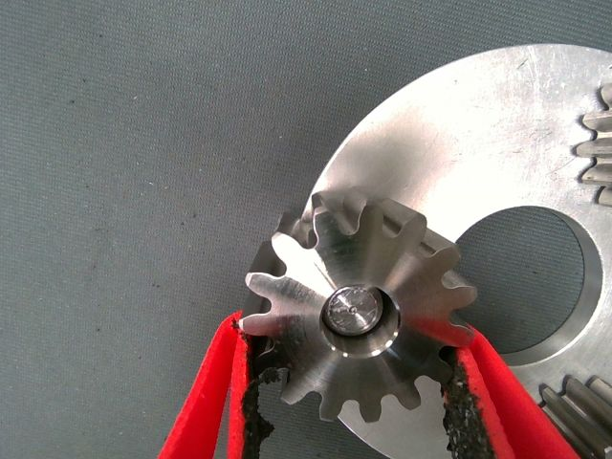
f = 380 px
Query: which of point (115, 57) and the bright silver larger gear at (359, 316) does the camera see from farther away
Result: point (115, 57)
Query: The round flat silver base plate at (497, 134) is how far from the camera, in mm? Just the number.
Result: 104
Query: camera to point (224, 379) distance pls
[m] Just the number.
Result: 0.075
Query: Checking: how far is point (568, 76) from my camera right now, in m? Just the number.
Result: 0.101
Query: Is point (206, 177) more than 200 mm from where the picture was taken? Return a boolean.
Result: False
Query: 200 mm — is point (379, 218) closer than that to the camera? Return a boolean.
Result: True
